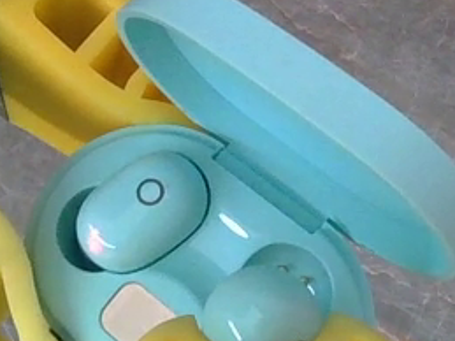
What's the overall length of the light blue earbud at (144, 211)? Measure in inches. 0.8 inches
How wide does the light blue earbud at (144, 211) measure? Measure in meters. 0.014 meters
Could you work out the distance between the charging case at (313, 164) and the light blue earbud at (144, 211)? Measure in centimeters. 2.9 centimeters
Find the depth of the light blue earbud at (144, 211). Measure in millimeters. 104 millimeters
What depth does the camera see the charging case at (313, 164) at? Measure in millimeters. 116 millimeters
